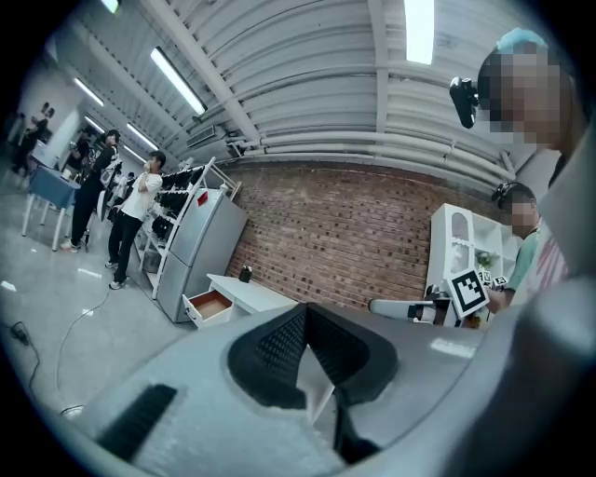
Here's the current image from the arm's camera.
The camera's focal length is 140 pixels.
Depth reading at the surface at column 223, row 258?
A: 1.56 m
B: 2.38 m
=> A
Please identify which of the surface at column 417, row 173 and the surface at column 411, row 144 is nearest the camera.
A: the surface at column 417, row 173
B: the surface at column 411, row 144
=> B
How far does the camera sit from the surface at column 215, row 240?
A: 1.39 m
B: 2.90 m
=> A
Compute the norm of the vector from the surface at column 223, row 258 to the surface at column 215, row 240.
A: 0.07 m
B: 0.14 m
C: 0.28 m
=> C
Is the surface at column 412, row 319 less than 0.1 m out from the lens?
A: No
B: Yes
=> A
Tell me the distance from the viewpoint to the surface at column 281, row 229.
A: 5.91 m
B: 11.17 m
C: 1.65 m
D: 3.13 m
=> C
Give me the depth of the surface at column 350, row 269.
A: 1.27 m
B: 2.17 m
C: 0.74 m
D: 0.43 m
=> A
